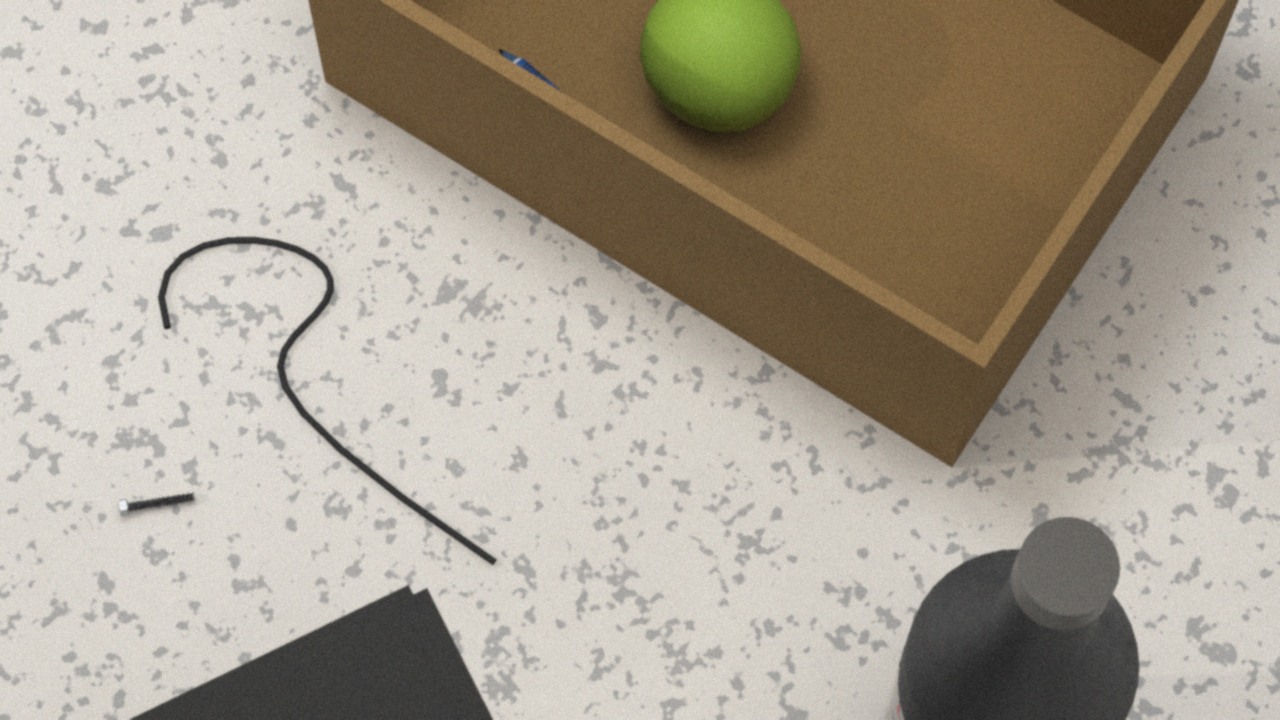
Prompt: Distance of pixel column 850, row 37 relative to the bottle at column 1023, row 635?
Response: about 0.41 m

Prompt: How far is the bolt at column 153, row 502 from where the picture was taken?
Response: about 1.27 m

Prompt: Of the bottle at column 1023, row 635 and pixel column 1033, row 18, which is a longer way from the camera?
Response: pixel column 1033, row 18

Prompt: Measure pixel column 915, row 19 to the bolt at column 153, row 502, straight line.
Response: about 0.37 m

